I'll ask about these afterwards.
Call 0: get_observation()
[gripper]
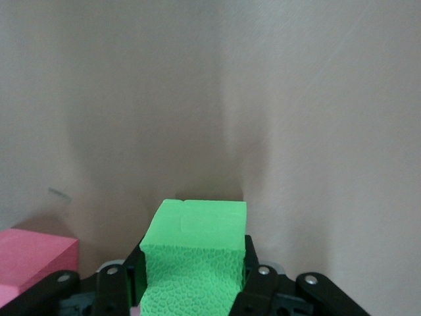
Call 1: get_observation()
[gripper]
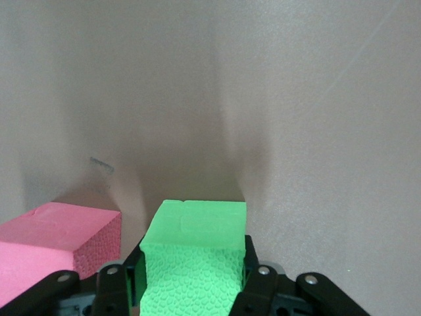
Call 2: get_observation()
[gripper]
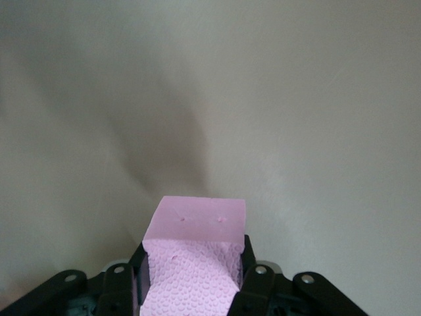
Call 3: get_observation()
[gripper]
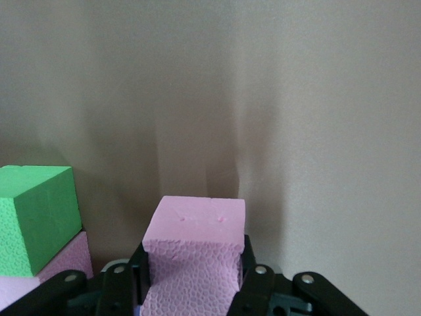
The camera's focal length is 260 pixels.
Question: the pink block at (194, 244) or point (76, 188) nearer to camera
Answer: The pink block at (194, 244).

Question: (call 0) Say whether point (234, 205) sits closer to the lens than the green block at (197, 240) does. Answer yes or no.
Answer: No.

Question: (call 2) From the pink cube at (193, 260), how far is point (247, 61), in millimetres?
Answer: Around 183 mm.

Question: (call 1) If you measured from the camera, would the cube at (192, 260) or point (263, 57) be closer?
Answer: The cube at (192, 260).

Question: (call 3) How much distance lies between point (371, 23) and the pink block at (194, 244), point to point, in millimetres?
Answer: Around 178 mm.

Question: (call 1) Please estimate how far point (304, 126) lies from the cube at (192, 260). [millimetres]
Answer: Around 111 mm.

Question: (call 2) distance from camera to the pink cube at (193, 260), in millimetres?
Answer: Around 140 mm.

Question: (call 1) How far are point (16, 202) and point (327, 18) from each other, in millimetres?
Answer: Around 263 mm.

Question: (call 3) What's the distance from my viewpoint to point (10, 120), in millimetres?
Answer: Around 206 mm.

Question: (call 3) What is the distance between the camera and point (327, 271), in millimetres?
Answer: Around 221 mm.

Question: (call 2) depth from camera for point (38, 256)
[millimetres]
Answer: Around 287 mm.

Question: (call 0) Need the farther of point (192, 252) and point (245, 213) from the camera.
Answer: Point (245, 213).

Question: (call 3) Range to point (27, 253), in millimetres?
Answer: Around 168 mm.

